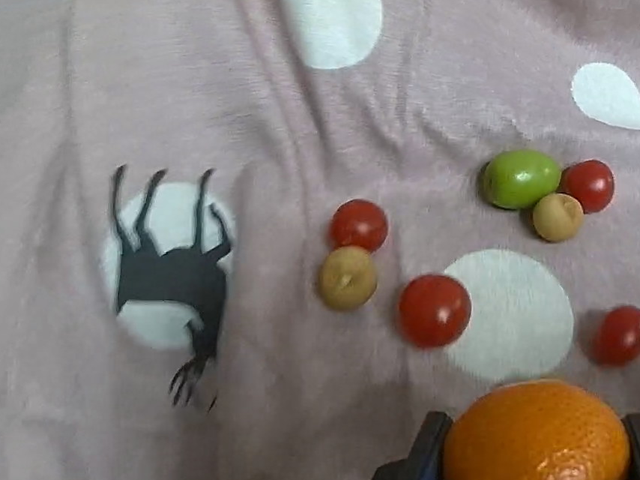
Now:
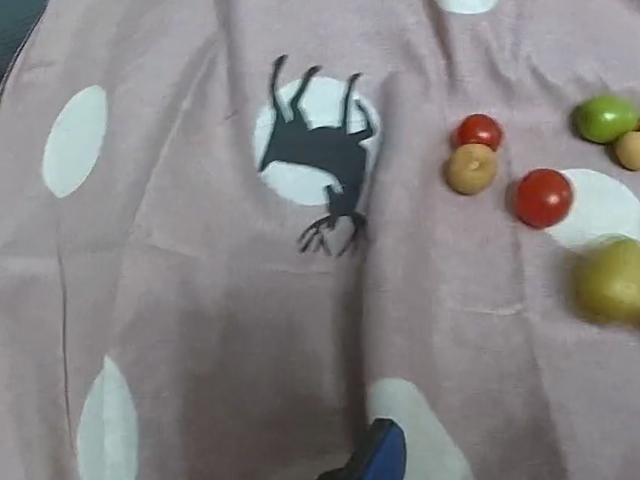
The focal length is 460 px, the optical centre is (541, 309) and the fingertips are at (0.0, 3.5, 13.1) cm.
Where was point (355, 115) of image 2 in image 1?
[210, 226]
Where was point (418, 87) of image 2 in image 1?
[277, 180]
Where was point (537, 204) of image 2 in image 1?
[425, 322]
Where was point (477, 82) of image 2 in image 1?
[357, 152]
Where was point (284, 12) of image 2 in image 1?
[120, 109]
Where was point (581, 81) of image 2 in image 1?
[488, 132]
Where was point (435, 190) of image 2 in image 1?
[306, 310]
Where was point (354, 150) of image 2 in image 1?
[212, 273]
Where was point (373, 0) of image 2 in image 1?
[219, 72]
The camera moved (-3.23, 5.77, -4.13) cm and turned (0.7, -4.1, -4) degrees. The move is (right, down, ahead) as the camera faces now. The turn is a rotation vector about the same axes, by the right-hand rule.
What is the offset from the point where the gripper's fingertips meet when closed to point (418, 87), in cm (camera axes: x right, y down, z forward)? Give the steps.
Match in image 1: (277, 180)
Lens distortion: too large to triangulate
Depth by eye ≈ 21.8 cm
Right of the camera ≈ -6.5 cm
Down from the camera ≈ -11.8 cm
Offset = (right, down, depth) − fingertips = (-6.5, -11.8, 21.8) − (0.0, 3.5, 13.1) = (-6.5, -15.3, 8.7) cm
If I closed now, would that point be between the fingertips? no
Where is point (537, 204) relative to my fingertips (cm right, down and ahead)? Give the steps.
Match in image 1: (425, 322)
Lens distortion: small
Corrected for the turn = (425, 322) rotated by (-0.7, 4.1, 4) degrees = (459, 321)
Shift in y = 321 − 204 = 117 px
Pixels from centre = 321 − 309 = 12 px
Depth = (focal length × move down − pixels from centre × move ahead) / shift = (460 × 5.77 − 12 × (-4.13)) / 117 = (2654.2 − (-49.56)) / 117 = 2703.76 / 117 = 23.1 cm
Right of the camera = (x − centre x) × depth / focal length = (537 − 541) × 23.1 / 460 = -0.2 cm
Down from the camera = (y − centre y) × depth / focal length = (204 − 309) × 23.1 / 460 = -5.3 cm
Offset = (right, down, depth) − fingertips = (-0.2, -5.3, 23.1) − (0.0, 3.5, 13.1) = (-0.2, -8.8, 10.0) cm
If I closed now, would that point be between the fingertips? no
